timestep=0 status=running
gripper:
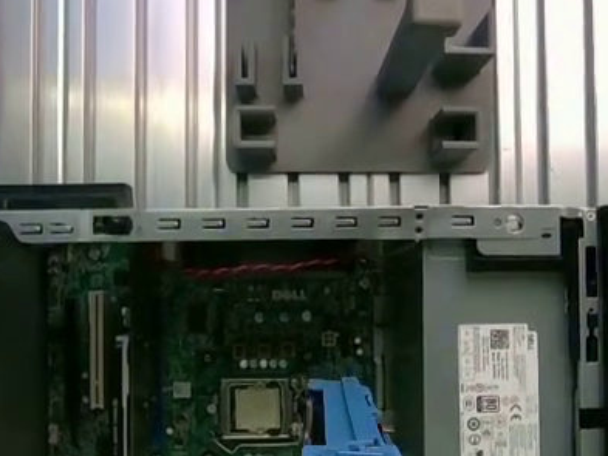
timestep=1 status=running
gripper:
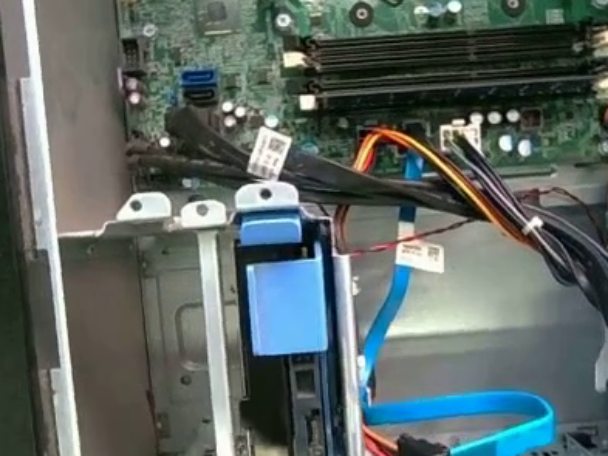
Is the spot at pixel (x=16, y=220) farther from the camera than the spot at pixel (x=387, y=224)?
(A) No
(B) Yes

(A) No

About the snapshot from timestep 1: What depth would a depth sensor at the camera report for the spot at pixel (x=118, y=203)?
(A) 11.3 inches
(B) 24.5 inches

(A) 11.3 inches

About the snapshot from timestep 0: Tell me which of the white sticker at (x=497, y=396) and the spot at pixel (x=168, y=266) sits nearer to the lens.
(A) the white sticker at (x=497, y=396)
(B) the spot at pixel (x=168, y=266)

(A) the white sticker at (x=497, y=396)

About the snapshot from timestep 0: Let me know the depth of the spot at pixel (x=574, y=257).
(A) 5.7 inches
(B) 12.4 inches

(B) 12.4 inches

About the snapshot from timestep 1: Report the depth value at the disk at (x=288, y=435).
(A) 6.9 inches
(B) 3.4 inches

(A) 6.9 inches

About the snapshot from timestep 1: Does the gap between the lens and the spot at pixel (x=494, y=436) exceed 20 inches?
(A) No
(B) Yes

(A) No

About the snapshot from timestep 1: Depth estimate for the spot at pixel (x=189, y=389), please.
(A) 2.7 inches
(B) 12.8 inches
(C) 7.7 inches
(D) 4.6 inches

(B) 12.8 inches

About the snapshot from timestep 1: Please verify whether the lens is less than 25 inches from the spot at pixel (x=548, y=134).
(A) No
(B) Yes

(B) Yes

